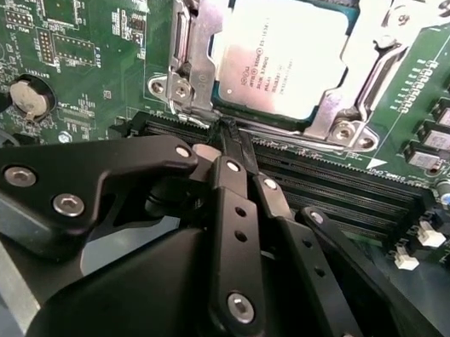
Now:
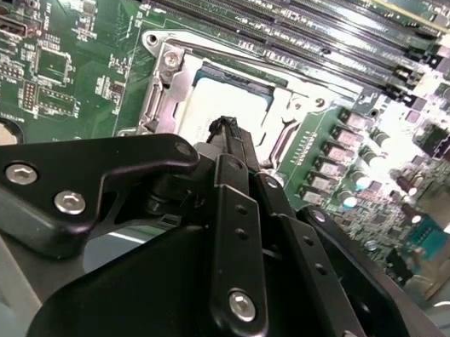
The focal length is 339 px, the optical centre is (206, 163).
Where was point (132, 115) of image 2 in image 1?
[161, 58]
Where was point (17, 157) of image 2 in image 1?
on the gripper
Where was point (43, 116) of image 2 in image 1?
[66, 68]
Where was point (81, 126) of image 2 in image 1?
[107, 77]
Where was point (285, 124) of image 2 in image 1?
[380, 52]
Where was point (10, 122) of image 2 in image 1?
[36, 78]
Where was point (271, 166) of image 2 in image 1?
[358, 116]
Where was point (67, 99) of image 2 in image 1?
[85, 45]
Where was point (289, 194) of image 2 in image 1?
[387, 154]
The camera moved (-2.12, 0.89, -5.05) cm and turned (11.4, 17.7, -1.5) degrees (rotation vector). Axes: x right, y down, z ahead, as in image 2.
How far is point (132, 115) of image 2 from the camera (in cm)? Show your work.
Match in image 1: (161, 58)
Lens distortion: small
With the camera's turn undone = (161, 58) rotated by (-11.4, -17.7, 1.5) degrees = (52, 120)
Shift in x = 52 - 132 = -80 px
Pixels from centre = 52 - 206 = -154 px
Depth = (focal length * move right - pixels from centre * move ahead) / shift = (339 * (-2.12) - (-154) * (-5.05)) / (-80) = (-718.68 - 777.7) / (-80) = -1496.38 / (-80) = 18.7 cm
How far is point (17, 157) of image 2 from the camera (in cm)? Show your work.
Match in image 1: it moves with the camera, so can't triangulate
Depth ~ 7.8 cm
